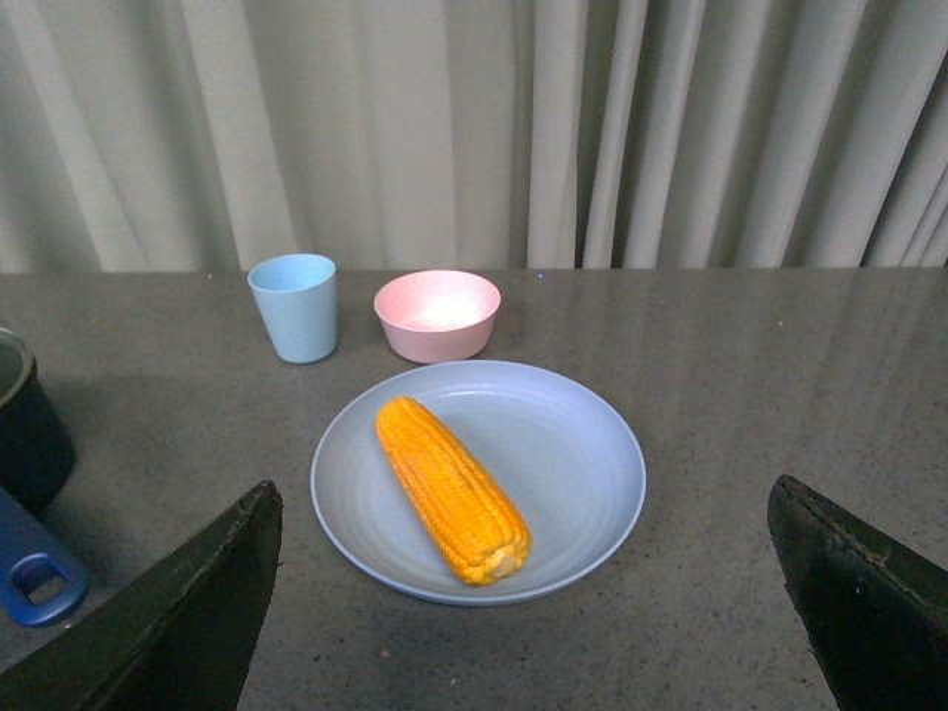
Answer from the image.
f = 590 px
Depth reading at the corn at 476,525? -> 334 millimeters
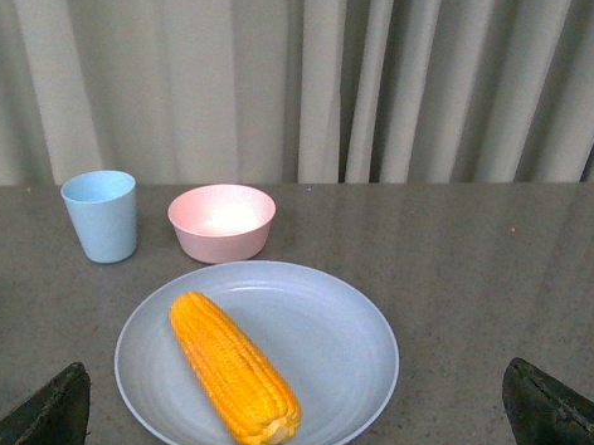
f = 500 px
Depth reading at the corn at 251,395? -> 338 millimeters
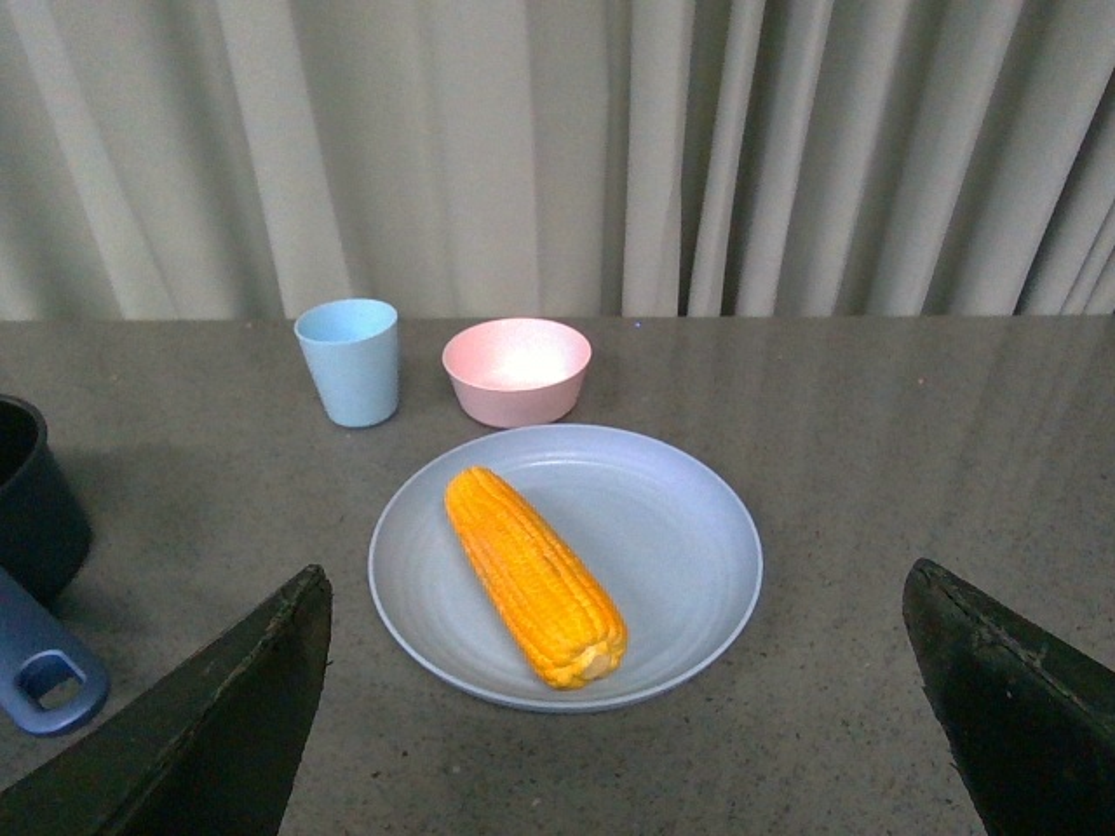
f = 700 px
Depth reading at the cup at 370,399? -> 542 millimeters
